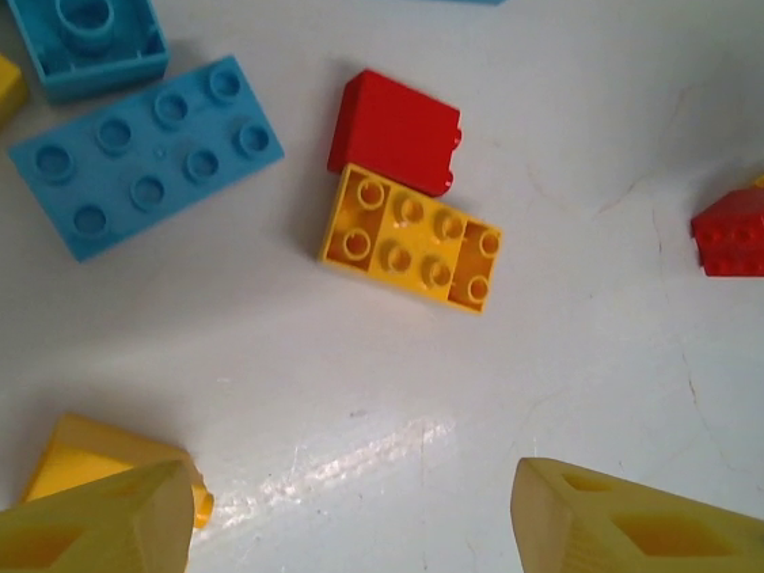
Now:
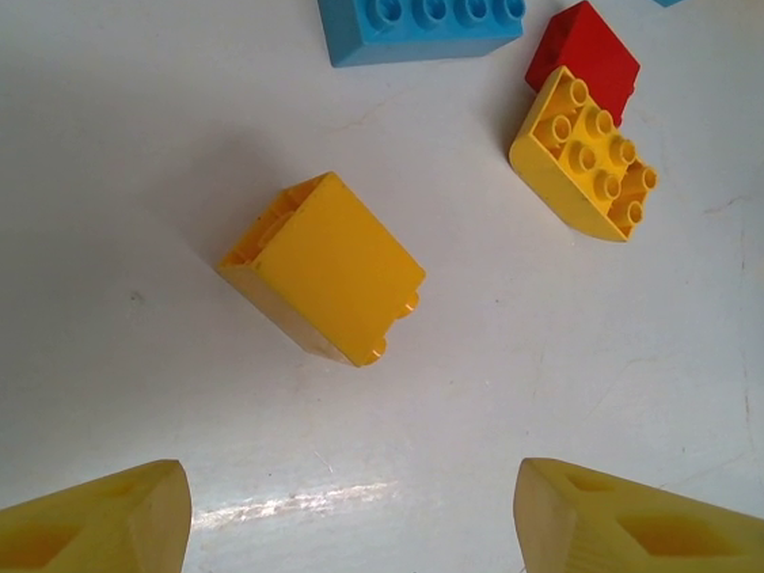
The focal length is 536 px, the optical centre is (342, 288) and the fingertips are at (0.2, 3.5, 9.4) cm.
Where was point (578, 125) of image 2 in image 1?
[385, 220]
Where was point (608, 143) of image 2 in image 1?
[430, 222]
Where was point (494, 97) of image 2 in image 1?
[291, 204]
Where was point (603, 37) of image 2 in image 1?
[401, 99]
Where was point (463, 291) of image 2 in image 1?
[308, 423]
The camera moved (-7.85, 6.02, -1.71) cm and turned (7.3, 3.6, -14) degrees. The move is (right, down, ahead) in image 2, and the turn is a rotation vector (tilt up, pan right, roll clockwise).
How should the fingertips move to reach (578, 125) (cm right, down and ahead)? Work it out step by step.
Same point in image 1: (385, 220)
Lens distortion: small
Corrected for the turn = (385, 220) rotated by (-7.3, -3.6, 14) degrees = (358, 296)
Parallax in x = 358 - 578 = -220 px
Pixels from centre = 358 - 342 = 16 px
Depth = (focal length × move right - pixels from centre × move ahead) / parallax = (536 × (-7.85) - 16 × (-1.71)) / (-220) = (-4207.6 - (-27.36)) / (-220) = -4180.24 / (-220) = 19.0 cm
Right of the camera = (x - centre x) × depth / focal length = (578 - 342) × 19.0 / 536 = 8.4 cm
Down from the camera = (y - centre y) × depth / focal length = (125 - 288) × 19.0 / 536 = -5.8 cm
Offset = (right, down, depth) - fingertips = (8.4, -5.8, 19.0) - (0.2, 3.5, 9.4) = (8.2, -9.3, 9.6) cm
Between the fingers? no
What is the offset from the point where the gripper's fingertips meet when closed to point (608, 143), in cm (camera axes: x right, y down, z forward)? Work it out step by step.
Same point in image 1: (430, 222)
Lens distortion: small
Corrected for the turn = (430, 222) rotated by (-7.3, -3.6, 14) degrees = (401, 309)
Parallax in x = 401 - 608 = -207 px
Pixels from centre = 401 - 342 = 59 px
Depth = (focal length × move right - pixels from centre × move ahead) / parallax = (536 × (-7.85) - 59 × (-1.71)) / (-207) = (-4207.6 - (-100.89)) / (-207) = -4106.71 / (-207) = 19.8 cm
Right of the camera ≈ 9.9 cm
Down from the camera ≈ -5.5 cm
Offset = (right, down, depth) - fingertips = (9.9, -5.5, 19.8) - (0.2, 3.5, 9.4) = (9.7, -9.0, 10.4) cm
Between the fingers? no
